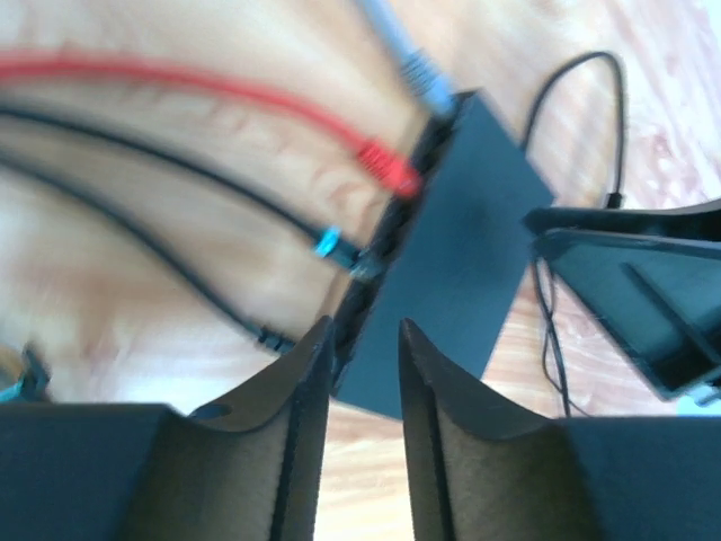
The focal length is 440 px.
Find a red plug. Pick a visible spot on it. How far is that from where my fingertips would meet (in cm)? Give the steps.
Where the fingertips would meet: at (364, 334), depth ~ 14.9 cm
Red plug: at (381, 162), depth ~ 18.9 cm
Ahead = object depth - fingertip depth = 18.9 - 14.9 = 4.0 cm
Right of the fingertips ~ 0.7 cm
Down from the fingertips ~ -6.8 cm
Straight-line distance = sqrt(ahead**2 + right**2 + down**2) = sqrt(4.0**2 + 0.7**2 + (-6.8)**2) = 7.9 cm
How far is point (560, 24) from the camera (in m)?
0.28
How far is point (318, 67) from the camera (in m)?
0.18
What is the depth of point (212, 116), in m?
0.16
